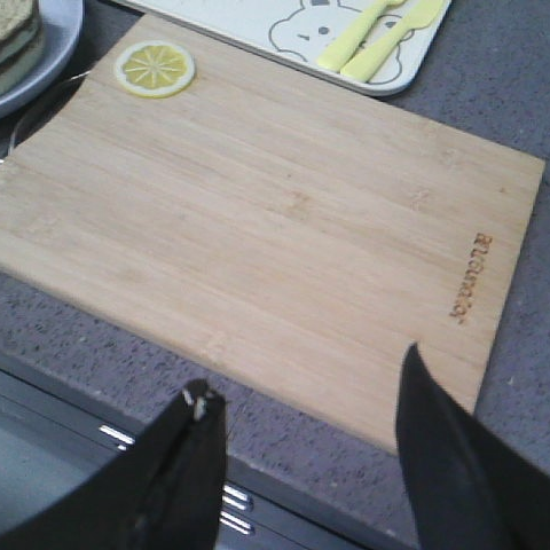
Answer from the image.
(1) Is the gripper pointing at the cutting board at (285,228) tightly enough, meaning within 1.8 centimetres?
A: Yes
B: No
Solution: B
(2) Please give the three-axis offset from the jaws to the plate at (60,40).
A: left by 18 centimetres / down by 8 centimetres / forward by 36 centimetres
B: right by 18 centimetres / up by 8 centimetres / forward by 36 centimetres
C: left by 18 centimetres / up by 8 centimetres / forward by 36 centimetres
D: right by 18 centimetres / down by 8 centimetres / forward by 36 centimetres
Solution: C
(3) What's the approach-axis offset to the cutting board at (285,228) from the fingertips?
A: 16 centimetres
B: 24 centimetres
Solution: B
